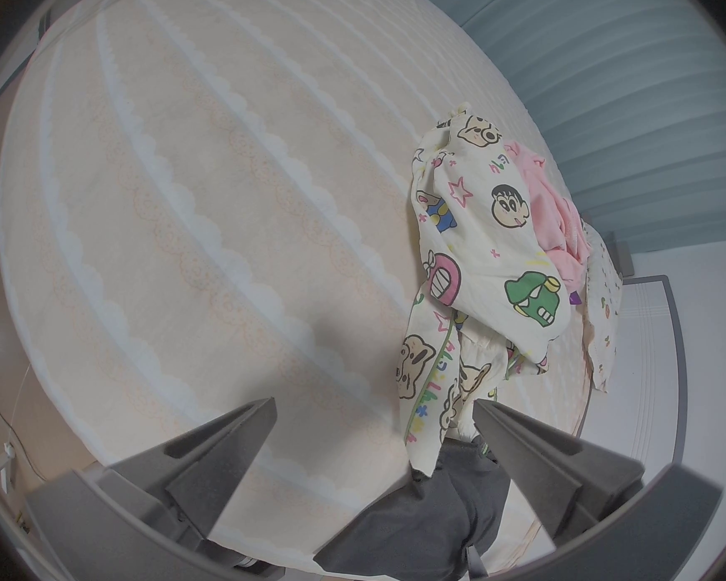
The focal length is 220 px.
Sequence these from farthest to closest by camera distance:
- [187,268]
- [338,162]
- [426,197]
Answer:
[426,197] > [338,162] > [187,268]

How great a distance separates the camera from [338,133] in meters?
0.165

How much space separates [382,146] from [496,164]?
0.105 meters

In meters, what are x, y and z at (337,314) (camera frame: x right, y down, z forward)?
(-0.018, 0.017, 0.150)

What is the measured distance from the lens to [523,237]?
5.26 inches

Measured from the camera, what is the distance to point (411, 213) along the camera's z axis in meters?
0.191

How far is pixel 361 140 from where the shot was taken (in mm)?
175

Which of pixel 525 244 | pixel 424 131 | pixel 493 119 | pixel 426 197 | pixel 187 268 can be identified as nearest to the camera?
pixel 187 268

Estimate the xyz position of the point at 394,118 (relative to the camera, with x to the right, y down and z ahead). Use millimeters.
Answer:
(33, -188, 199)

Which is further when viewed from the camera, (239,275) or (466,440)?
(466,440)

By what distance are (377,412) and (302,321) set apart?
92 mm

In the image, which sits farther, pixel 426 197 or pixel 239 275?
pixel 426 197

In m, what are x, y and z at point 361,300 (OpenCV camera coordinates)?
(-0.001, 0.007, 0.160)

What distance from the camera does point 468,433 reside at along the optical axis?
0.487 ft

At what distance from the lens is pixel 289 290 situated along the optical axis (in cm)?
13.6

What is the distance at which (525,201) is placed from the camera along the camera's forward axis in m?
0.150

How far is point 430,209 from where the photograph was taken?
18.7 centimetres

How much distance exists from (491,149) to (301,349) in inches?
8.70

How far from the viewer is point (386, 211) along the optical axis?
7.02 inches

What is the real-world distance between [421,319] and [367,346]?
0.049m

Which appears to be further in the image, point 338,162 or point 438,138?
point 438,138

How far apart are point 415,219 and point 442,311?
0.087 metres

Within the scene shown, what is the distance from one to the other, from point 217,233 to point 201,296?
0.128 feet
